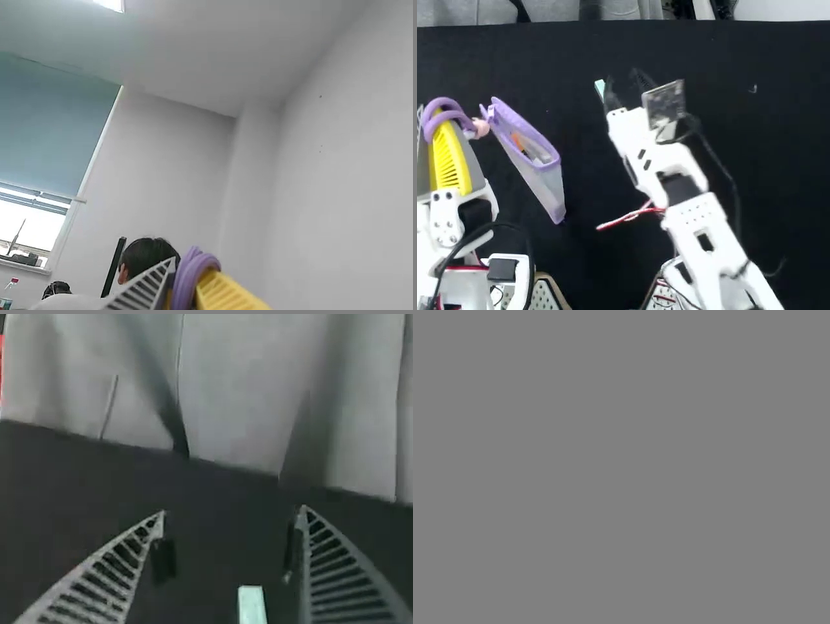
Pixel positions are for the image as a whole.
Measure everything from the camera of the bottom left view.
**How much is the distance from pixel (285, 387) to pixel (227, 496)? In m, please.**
0.137 meters.

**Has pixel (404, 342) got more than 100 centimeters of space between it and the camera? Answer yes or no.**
No.

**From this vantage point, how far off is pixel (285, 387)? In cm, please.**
47.1 centimeters.

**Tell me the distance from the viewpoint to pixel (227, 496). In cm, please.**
42.2 centimeters.

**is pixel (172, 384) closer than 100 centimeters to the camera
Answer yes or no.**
Yes.

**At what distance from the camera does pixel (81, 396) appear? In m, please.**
0.520 meters.

